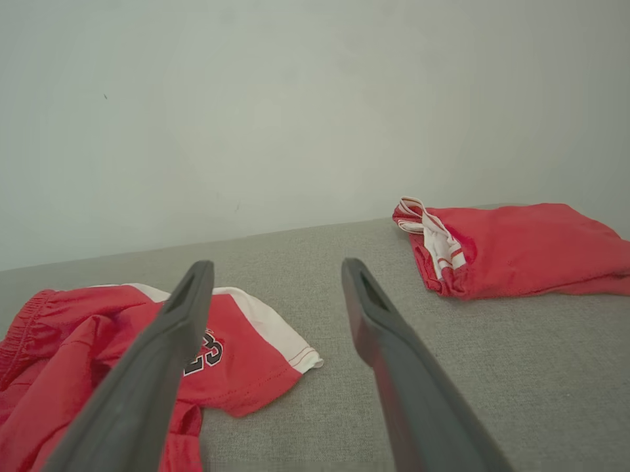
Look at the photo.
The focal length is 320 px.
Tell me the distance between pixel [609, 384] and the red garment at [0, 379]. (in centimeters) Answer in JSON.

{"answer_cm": 46.8}

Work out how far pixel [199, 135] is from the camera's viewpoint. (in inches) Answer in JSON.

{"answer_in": 22.9}

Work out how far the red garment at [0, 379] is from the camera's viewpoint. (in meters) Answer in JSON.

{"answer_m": 0.235}

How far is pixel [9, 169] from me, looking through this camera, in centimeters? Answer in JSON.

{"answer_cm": 59.3}

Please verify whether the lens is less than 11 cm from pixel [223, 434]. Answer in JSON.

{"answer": false}

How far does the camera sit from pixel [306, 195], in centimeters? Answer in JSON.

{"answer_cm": 63.3}

